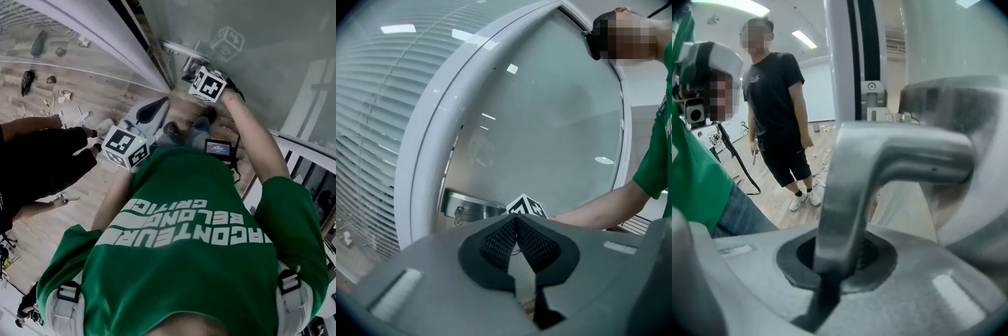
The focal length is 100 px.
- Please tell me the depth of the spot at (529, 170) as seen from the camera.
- The camera is 245 mm from the spot at (529, 170).
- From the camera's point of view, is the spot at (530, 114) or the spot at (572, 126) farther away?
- The spot at (572, 126) is the more distant one.
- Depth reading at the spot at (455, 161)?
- About 197 mm from the camera.
